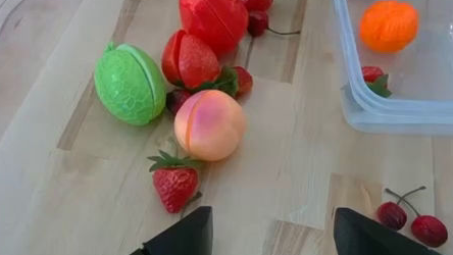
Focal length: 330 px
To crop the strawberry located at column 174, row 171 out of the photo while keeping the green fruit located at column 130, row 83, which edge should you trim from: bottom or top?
Bottom.
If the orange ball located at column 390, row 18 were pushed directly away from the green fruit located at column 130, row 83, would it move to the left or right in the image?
Right.
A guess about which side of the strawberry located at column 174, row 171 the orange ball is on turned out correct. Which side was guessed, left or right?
Right.
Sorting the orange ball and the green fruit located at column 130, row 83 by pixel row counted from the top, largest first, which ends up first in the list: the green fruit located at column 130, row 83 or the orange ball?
The green fruit.
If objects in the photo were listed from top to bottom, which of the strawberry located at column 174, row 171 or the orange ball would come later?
The strawberry.
